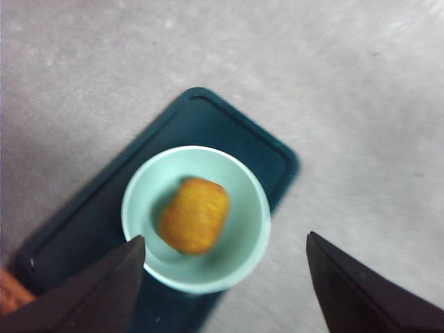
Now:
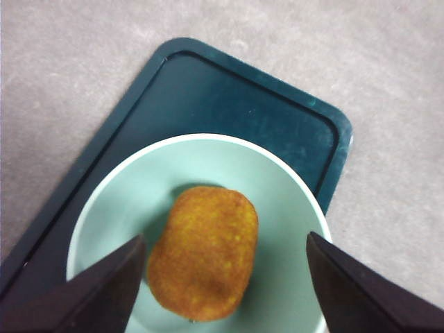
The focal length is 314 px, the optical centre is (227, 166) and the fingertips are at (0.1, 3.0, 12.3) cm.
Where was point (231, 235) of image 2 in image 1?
[212, 207]
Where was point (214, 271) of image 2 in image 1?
[200, 224]
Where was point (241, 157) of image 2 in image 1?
[226, 165]
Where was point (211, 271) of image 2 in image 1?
[198, 224]
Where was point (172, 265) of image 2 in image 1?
[176, 217]
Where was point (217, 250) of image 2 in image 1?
[203, 213]
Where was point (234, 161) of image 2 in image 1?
[220, 167]
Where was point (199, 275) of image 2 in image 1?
[191, 225]
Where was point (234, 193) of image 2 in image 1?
[217, 185]
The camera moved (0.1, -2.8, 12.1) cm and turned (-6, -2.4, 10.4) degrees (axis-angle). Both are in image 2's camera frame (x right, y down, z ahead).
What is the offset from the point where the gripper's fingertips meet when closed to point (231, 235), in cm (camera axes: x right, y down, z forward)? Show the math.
In image 1: (212, 207)
Lens distortion: small
Corrected for the turn = (212, 207) rotated by (6, 2.4, -10.4) degrees = (230, 175)
Disparity in y = 175 - 235 = -60 px
Pixels from centre = 175 - 166 = 9 px
Depth = (focal length * move down - pixels from centre * move ahead) / disparity = (314 * (-2.8) - 9 * 12.1) / (-60) = (-879.2 - 108.9) / (-60) = -988.1 / (-60) = 16.5 cm
Right of the camera = (x - centre x) * depth / focal length = (231 - 227) * 16.5 / 314 = 0.2 cm
Down from the camera = (y - centre y) * depth / focal length = (235 - 166) * 16.5 / 314 = 3.6 cm
From the fingertips = (right, down, depth) - fingertips = (0.2, 3.6, 16.5) - (0.1, 3.0, 12.3) = (0.1, 0.6, 4.2) cm
If I closed now, would that point be between the fingertips? no
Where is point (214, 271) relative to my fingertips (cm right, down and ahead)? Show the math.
In image 1: (200, 224)
Lens distortion: small
Corrected for the turn = (200, 224) rotated by (6, 2.4, -10.4) degrees = (221, 193)
Disparity in y = 193 - 271 = -78 px
Pixels from centre = 193 - 166 = 27 px
Depth = (focal length * move down - pixels from centre * move ahead) / disparity = (314 * (-2.8) - 27 * 12.1) / (-78) = (-879.2 - 326.7) / (-78) = -1205.9 / (-78) = 15.5 cm
Right of the camera = (x - centre x) * depth / focal length = (214 - 227) * 15.5 / 314 = -0.6 cm
Down from the camera = (y - centre y) * depth / focal length = (271 - 166) * 15.5 / 314 = 5.2 cm
From the fingertips = (right, down, depth) - fingertips = (-0.6, 5.2, 15.5) - (0.1, 3.0, 12.3) = (-0.7, 2.2, 3.2) cm
If I closed now, would that point be between the fingertips? no
